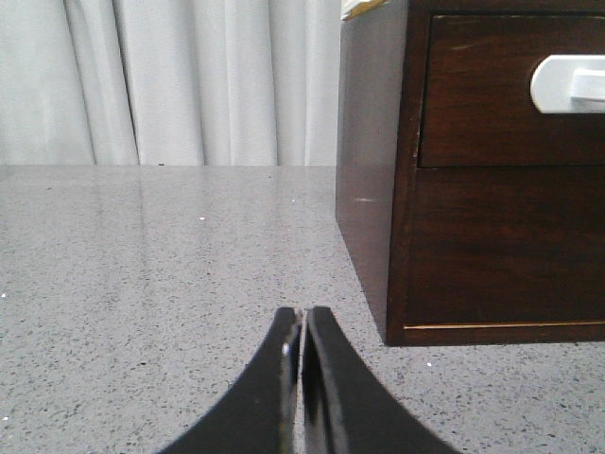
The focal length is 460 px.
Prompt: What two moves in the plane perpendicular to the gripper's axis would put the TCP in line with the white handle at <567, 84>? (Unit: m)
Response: right 0.141m and up 0.046m

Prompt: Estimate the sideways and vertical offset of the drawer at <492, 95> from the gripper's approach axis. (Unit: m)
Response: right 0.103m and up 0.041m

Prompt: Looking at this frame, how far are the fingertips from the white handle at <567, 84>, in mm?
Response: ~213mm

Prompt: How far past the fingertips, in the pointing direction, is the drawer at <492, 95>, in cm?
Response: ~15.6cm

